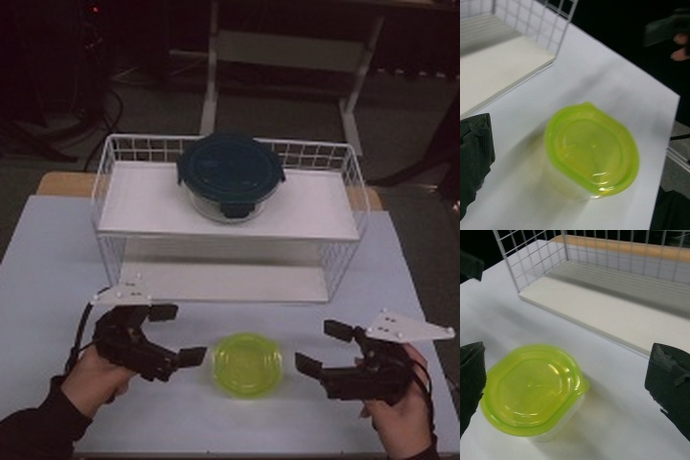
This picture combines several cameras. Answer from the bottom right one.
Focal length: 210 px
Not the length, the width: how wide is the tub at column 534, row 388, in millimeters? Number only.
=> 100
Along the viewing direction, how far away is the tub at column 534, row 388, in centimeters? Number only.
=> 20.8
